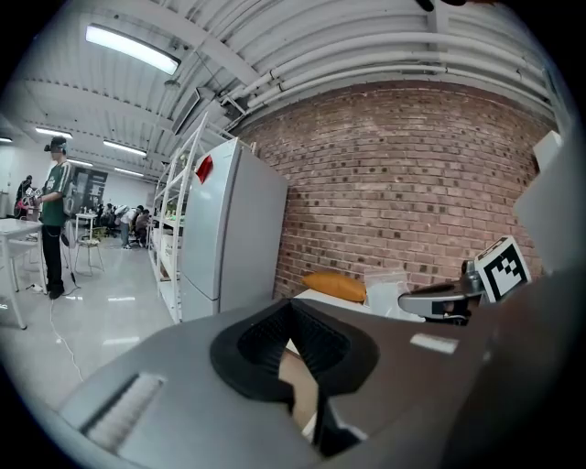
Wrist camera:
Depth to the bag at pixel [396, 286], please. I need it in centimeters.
18.1 centimeters
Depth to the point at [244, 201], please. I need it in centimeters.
71.4 centimeters
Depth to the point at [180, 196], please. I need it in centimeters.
83.7 centimeters
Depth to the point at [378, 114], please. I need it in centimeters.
76.6 centimeters
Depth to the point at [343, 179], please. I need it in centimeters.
89.8 centimeters
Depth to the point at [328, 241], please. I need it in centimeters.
92.3 centimeters
